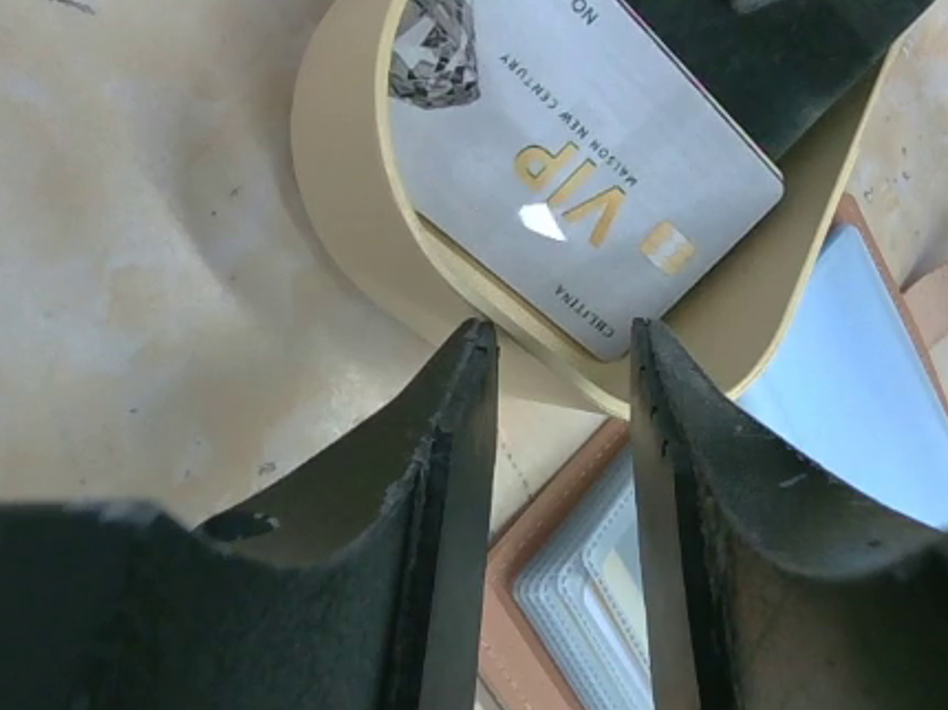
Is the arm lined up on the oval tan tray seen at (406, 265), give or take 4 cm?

Yes.

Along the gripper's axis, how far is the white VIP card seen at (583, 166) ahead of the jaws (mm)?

About 46 mm, forward only.

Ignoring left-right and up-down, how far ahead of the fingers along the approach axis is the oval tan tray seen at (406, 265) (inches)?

It's 0.3 in.

